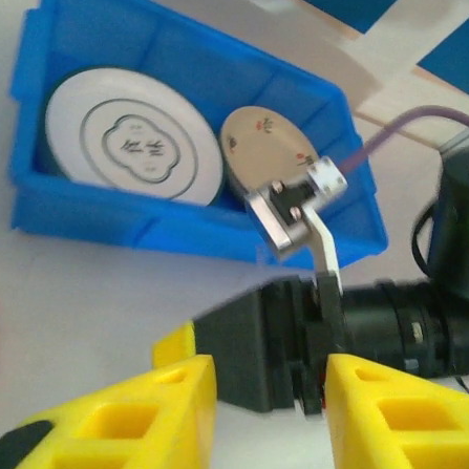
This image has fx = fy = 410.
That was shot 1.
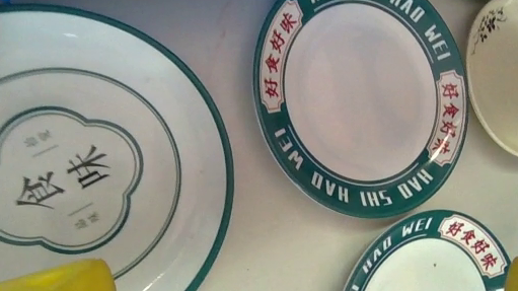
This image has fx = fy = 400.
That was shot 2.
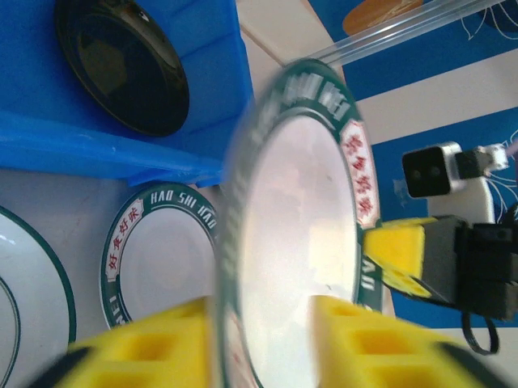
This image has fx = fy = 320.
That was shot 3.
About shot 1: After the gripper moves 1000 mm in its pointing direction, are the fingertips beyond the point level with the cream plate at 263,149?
Yes
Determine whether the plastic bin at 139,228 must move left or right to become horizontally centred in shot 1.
right
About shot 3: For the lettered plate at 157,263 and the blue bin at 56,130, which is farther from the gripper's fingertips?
lettered plate
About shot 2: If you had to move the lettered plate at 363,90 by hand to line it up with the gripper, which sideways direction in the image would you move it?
left
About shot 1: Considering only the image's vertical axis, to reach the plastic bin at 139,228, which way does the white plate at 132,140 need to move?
down
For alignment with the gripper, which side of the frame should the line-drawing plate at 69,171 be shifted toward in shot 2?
right
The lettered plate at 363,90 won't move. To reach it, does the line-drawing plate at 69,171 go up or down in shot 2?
up
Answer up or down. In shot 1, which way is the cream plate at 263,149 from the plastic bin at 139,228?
up
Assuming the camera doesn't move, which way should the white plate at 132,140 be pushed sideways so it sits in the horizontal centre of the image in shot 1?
right
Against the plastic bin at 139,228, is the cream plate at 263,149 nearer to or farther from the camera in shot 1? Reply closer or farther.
farther
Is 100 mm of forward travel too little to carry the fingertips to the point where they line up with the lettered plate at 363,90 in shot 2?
Yes
